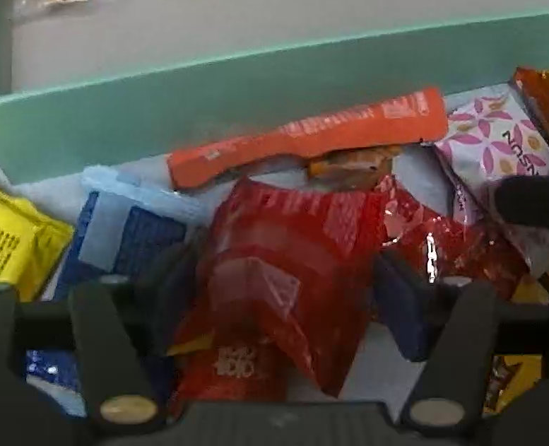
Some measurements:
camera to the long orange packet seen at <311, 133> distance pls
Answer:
0.192 metres
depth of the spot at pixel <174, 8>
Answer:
0.254 metres
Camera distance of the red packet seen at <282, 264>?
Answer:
0.151 metres
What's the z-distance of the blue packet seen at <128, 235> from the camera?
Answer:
0.187 metres
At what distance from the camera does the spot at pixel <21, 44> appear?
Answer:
0.235 metres
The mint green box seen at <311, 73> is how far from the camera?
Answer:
0.202 metres
